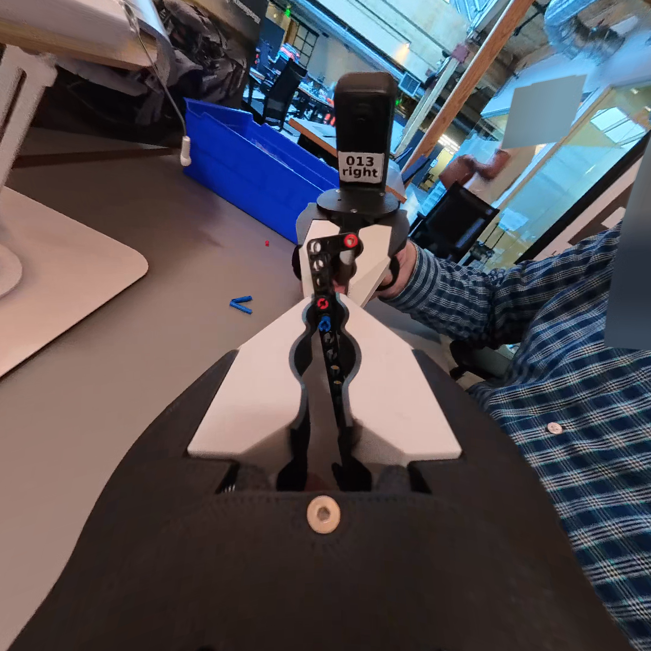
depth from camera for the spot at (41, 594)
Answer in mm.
approx. 117 mm

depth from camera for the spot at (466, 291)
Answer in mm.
approx. 405 mm

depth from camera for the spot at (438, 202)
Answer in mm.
approx. 2319 mm

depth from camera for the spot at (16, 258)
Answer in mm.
approx. 205 mm

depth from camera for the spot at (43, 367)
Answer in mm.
approx. 174 mm

